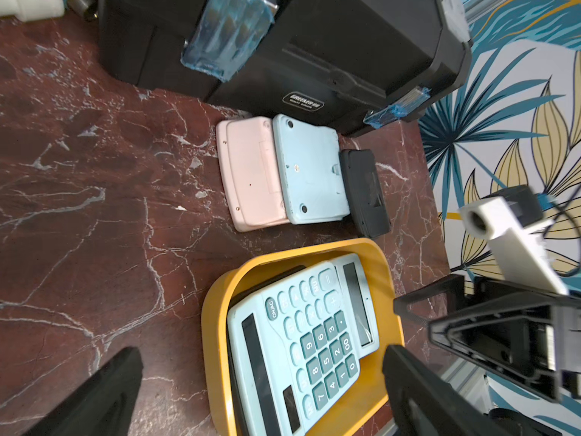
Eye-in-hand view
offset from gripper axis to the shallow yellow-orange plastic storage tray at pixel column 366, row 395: Right 11.3 cm, then down 20.0 cm.
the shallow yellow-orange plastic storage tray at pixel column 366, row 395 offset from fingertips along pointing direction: 9.8 cm.
